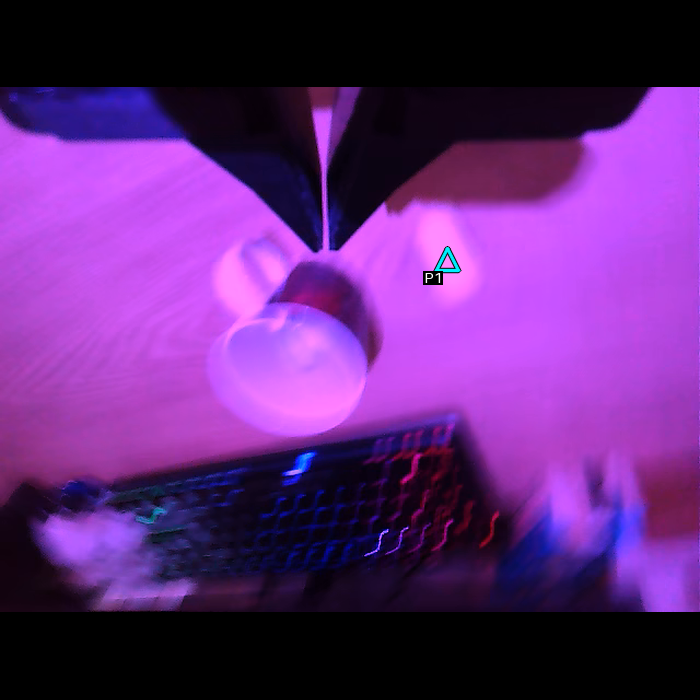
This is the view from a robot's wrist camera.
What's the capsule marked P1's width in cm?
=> 3cm
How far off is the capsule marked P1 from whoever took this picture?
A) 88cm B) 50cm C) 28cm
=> C
